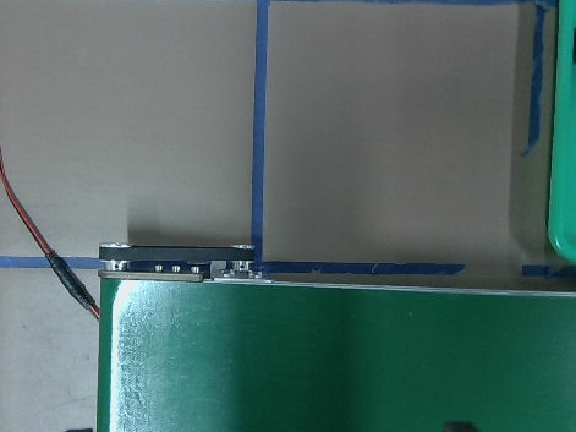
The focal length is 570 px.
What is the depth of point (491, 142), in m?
0.502
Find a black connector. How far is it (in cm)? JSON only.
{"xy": [65, 274], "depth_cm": 50.4}
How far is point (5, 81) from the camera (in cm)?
50.0
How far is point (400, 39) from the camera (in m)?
0.498
